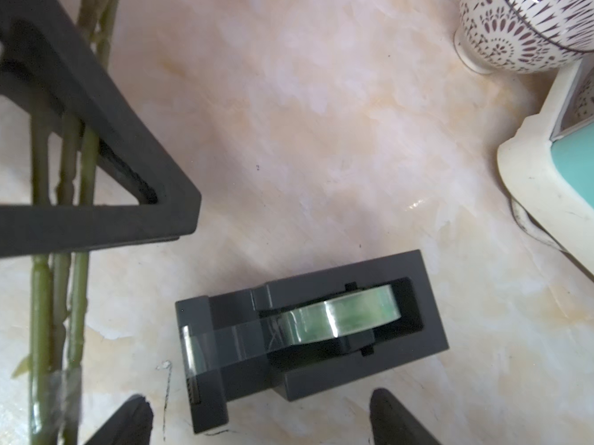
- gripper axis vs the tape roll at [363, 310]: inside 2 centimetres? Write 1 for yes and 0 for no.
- 0
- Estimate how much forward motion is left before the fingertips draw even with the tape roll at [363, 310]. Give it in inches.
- Looking down the gripper's axis, the fingertips are behind the tape roll at [363, 310] by 1 inch.
